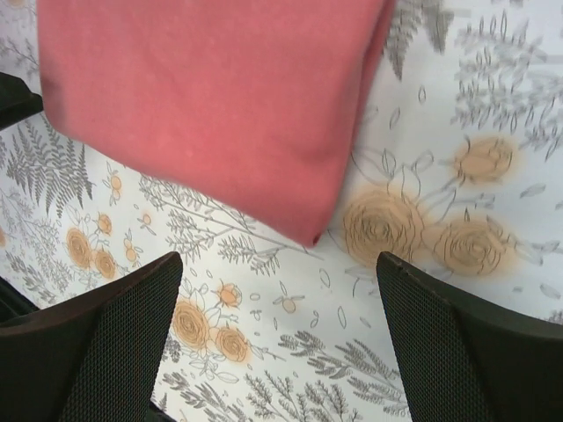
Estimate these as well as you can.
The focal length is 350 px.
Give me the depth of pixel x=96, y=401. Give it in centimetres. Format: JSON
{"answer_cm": 8.1}
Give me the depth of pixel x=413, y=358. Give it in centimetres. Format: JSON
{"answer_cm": 10.8}
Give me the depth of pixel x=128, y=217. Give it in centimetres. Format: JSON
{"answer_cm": 27.8}
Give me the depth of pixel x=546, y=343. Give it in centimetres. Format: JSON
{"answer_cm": 5.3}
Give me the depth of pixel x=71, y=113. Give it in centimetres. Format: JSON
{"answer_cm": 24.5}
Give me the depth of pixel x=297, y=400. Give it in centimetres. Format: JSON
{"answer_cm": 22.8}
